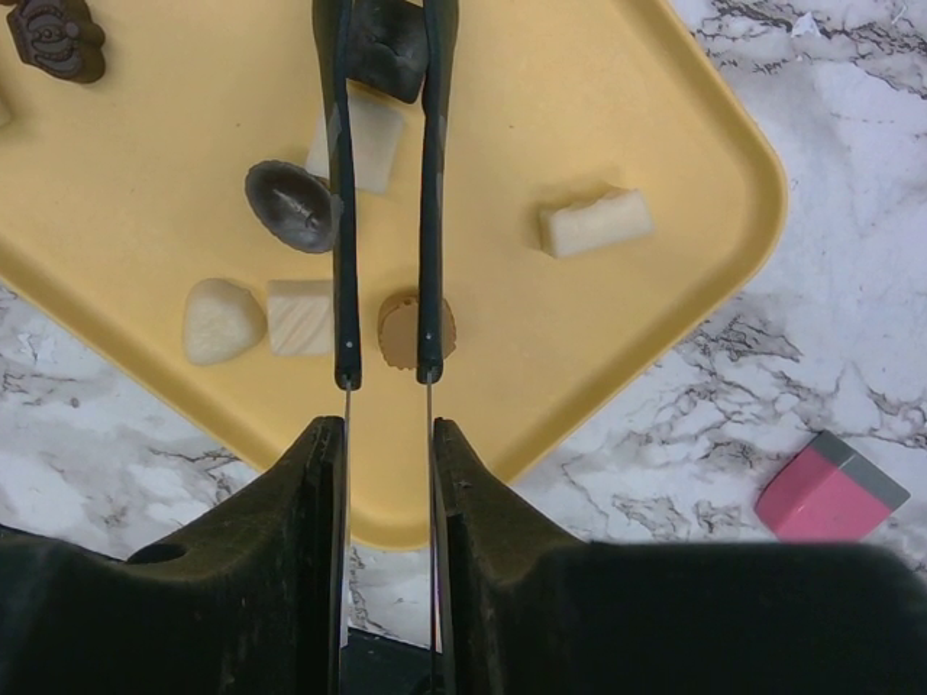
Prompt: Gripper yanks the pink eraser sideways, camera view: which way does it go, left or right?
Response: left

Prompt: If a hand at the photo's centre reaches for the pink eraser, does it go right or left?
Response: right

